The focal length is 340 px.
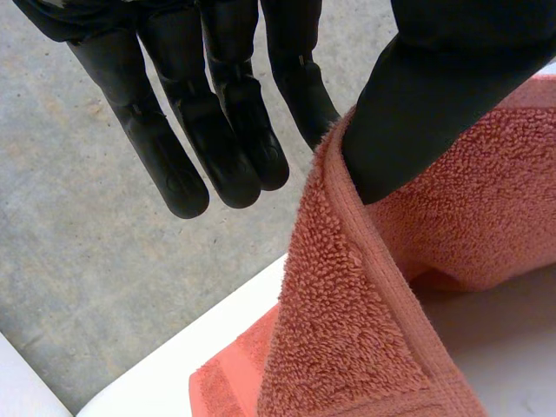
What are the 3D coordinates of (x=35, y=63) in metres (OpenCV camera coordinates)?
(-0.405, -0.246, 0.561)

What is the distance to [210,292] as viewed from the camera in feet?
2.099

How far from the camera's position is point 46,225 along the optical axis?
0.566 meters

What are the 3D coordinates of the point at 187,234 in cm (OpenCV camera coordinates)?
(-16.9, 4.3, 62.8)

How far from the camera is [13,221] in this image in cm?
55.3

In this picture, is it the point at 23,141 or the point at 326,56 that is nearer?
the point at 23,141

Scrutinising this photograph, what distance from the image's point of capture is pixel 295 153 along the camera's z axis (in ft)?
2.256

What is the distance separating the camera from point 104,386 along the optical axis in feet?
1.925

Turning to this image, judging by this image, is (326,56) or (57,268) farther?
(326,56)

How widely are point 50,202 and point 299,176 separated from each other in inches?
17.49

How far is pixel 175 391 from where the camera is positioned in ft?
1.356

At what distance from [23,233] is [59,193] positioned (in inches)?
3.35

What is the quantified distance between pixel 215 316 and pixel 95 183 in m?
0.308

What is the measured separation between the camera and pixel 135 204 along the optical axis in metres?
0.604

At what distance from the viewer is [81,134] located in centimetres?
58.0

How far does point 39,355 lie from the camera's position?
0.562 meters

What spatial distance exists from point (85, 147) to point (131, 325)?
12.65 inches

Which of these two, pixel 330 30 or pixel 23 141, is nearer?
pixel 23 141

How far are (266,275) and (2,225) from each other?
0.441 meters

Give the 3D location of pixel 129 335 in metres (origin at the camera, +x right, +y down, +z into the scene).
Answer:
(-0.265, 0.220, 0.600)

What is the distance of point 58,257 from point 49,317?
10.1 centimetres
